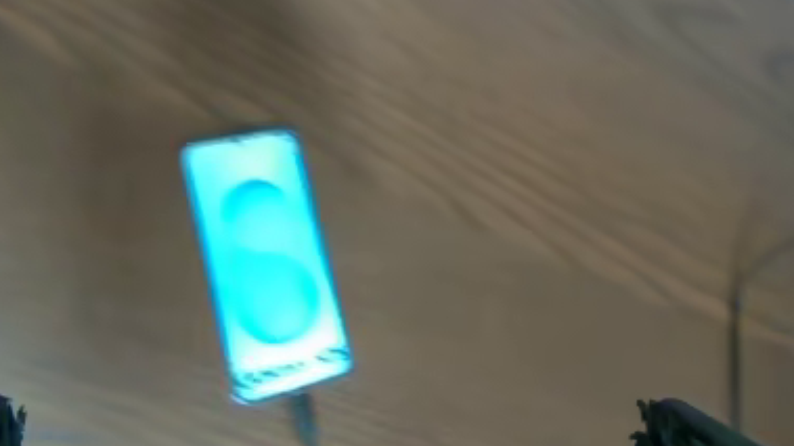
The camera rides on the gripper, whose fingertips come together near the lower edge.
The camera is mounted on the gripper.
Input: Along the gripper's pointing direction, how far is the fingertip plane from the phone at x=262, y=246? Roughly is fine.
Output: About 263 mm.
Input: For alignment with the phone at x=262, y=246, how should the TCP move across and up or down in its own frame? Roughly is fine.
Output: Left: 36 mm, then down: 122 mm.
